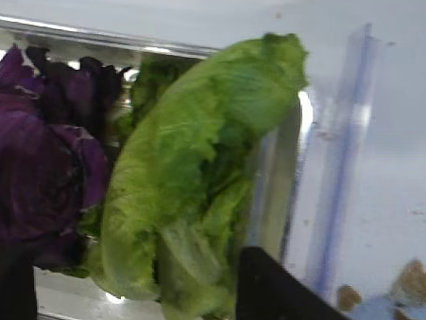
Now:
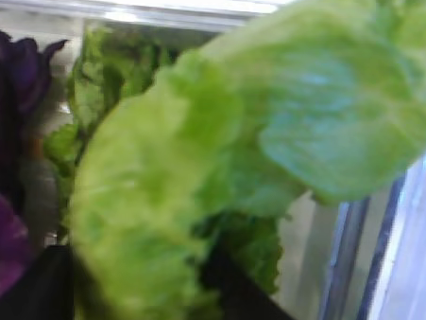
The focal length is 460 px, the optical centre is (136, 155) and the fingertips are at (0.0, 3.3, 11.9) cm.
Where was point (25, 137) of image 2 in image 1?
[104, 119]
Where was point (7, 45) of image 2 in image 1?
[100, 68]
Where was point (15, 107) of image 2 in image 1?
[102, 100]
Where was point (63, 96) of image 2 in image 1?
[126, 97]
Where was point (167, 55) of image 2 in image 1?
[181, 72]
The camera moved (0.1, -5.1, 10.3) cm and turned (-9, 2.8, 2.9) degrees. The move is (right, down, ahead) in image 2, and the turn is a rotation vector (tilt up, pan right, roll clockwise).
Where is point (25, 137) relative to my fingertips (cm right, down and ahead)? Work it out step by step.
Same point in image 1: (104, 119)
Lens distortion: small
With the camera's turn undone = (104, 119) rotated by (9, -2.8, -2.9) degrees = (76, 47)
Shift in y = 47 - 137 = -90 px
Pixels from centre = 47 - 155 = -108 px
Depth = (focal length * move down - pixels from centre * move ahead) / shift = (460 * (-5.1) - (-108) * 10.3) / (-90) = (-2346 - (-1112.4)) / (-90) = -1233.6 / (-90) = 13.7 cm
Right of the camera = (x - centre x) * depth / focal length = (25 - 136) * 13.7 / 460 = -3.3 cm
Down from the camera = (y - centre y) * depth / focal length = (137 - 155) * 13.7 / 460 = -0.5 cm
From the fingertips = (right, down, depth) - fingertips = (-3.3, -0.5, 13.7) - (0.0, 3.3, 11.9) = (-3.3, -3.8, 1.8) cm
Between the fingers? no
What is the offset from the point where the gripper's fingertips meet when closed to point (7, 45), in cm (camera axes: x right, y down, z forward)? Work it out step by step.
Same point in image 1: (100, 68)
Lens distortion: small
With the camera's turn undone = (100, 68) rotated by (9, -2.8, -2.9) degrees = (69, -8)
Shift in x = 69 - 7 = 62 px
Pixels from centre = 69 - 136 = -67 px
Depth = (focal length * move right - pixels from centre * move ahead) / shift = (460 * 0.1 - (-67) * 10.3) / 62 = (46 - (-690.1)) / 62 = 736.1 / 62 = 11.9 cm
Right of the camera = (x - centre x) * depth / focal length = (7 - 136) * 11.9 / 460 = -3.3 cm
Down from the camera = (y - centre y) * depth / focal length = (45 - 155) * 11.9 / 460 = -2.8 cm
From the fingertips = (right, down, depth) - fingertips = (-3.3, -2.8, 11.9) - (0.0, 3.3, 11.9) = (-3.3, -6.1, 0.0) cm
Between the fingers? no
